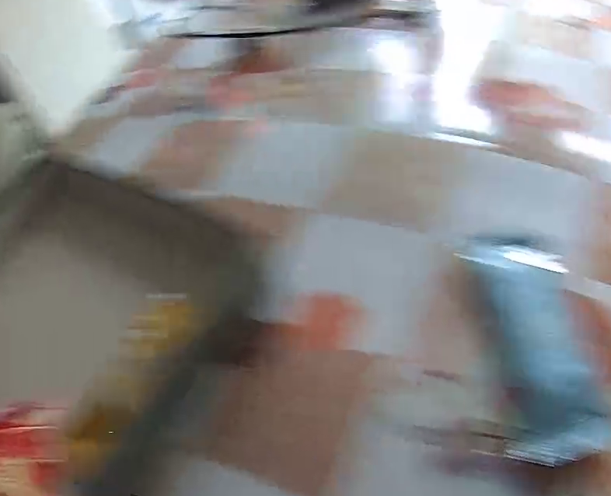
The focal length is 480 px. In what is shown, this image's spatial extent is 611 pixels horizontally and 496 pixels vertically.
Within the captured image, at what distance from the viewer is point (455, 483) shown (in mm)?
145

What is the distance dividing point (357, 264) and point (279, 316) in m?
0.041

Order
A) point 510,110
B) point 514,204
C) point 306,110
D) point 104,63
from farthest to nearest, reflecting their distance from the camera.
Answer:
point 104,63 > point 306,110 > point 510,110 > point 514,204

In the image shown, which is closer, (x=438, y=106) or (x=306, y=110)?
(x=438, y=106)

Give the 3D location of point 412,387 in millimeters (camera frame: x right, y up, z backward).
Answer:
(40, -52, -171)

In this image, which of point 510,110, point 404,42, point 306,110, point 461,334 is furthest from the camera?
point 404,42

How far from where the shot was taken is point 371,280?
20.4cm

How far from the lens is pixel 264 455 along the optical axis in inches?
6.65

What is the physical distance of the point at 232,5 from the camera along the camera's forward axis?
0.435 meters

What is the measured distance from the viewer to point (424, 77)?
0.936 feet

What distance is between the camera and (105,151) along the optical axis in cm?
32.6

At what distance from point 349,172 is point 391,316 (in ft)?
0.289

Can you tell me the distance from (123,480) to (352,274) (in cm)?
12.8

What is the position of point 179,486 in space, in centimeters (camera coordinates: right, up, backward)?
(-5.2, -9.2, -16.9)

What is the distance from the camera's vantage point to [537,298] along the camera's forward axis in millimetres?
165

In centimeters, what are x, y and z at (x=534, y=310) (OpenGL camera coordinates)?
(8.5, -2.0, -16.3)

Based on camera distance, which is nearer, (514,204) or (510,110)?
(514,204)

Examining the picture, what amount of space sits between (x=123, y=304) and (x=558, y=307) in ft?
0.652

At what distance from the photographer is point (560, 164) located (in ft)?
0.723

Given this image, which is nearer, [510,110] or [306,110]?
[510,110]

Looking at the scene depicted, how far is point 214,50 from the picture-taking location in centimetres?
37.7

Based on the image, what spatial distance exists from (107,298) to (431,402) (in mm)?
168

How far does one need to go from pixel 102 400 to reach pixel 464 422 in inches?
5.61
